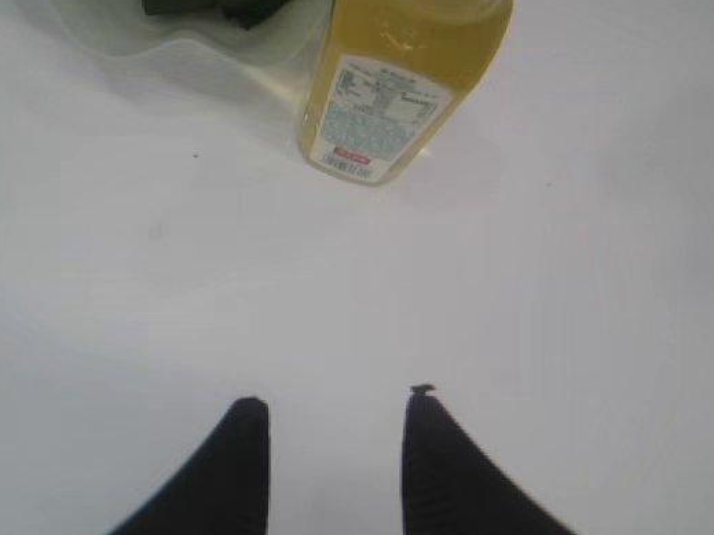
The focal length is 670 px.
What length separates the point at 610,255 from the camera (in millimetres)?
378

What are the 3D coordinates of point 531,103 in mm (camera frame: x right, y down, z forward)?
(97, -91, 382)

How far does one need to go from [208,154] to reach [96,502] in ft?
0.569

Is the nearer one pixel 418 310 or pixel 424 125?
pixel 424 125

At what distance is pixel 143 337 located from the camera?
319 millimetres

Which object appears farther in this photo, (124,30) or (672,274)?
(672,274)

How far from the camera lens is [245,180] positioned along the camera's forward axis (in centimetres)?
34.1

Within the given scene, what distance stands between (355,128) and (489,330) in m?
0.135

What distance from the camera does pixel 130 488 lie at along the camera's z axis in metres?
0.308

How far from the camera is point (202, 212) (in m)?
0.335

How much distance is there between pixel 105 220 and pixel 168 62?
88 mm

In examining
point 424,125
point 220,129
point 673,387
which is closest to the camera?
point 424,125

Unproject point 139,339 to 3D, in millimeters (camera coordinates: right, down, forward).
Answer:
(-104, 34, 319)

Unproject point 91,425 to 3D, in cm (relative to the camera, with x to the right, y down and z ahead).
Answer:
(-12.3, 7.3, 30.9)

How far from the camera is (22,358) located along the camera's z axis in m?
0.307

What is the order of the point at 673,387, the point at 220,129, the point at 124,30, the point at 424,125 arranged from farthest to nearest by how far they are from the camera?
the point at 673,387
the point at 220,129
the point at 124,30
the point at 424,125

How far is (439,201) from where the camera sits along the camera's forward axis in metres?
0.362

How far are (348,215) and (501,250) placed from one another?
8.4cm

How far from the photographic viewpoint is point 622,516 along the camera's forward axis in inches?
14.04

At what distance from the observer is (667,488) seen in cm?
36.4

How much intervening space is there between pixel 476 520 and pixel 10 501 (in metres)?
0.285
